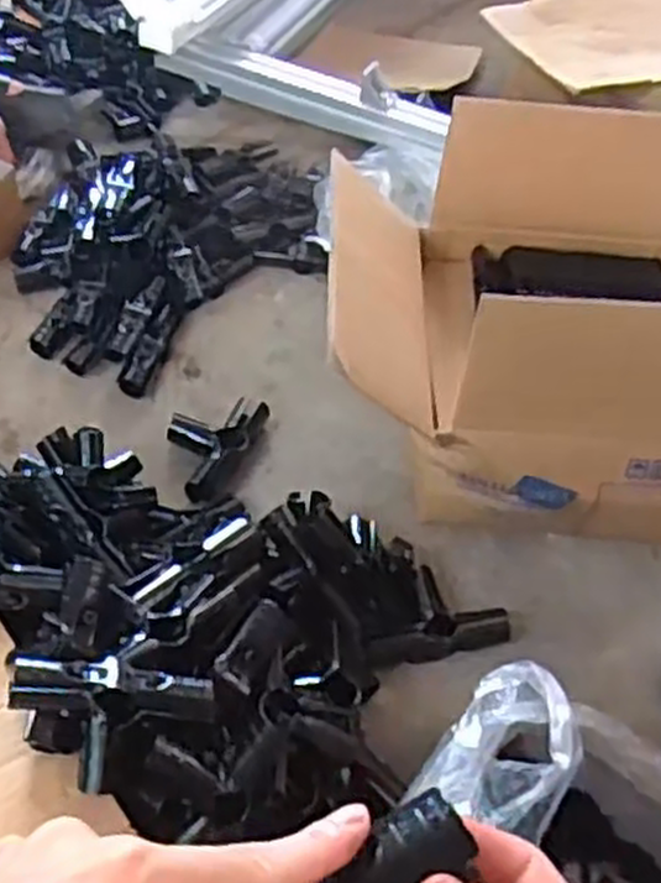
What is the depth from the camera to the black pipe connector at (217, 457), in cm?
101.2
